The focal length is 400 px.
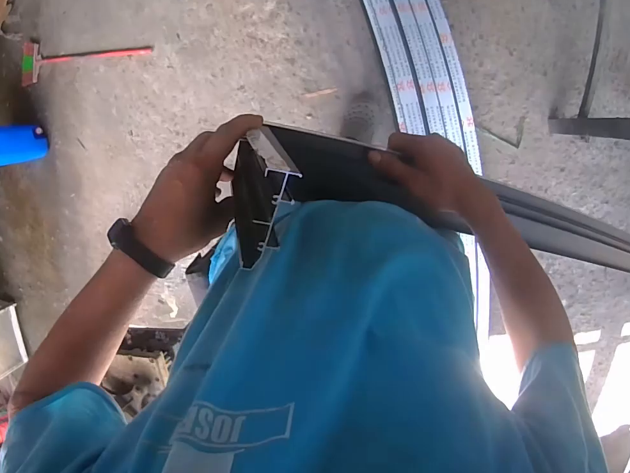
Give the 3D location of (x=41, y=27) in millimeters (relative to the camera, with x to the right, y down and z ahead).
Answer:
(-1297, -1081, 1419)

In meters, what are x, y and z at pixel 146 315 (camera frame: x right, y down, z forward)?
(-0.772, 0.378, 1.696)

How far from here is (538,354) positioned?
34.0cm

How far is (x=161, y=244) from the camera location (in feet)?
1.069

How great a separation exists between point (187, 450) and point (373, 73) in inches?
50.59

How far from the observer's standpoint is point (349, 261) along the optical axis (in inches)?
12.98

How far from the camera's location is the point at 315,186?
146.2 centimetres

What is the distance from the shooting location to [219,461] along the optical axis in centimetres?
18.3

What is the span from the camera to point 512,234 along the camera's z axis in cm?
39.2

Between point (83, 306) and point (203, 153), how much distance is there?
0.610ft

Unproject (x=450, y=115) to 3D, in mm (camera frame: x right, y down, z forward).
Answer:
(458, -371, 1186)

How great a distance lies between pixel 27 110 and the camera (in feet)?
5.066

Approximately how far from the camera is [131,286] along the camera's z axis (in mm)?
330

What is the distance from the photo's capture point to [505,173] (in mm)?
1313

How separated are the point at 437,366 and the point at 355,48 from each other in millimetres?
1230
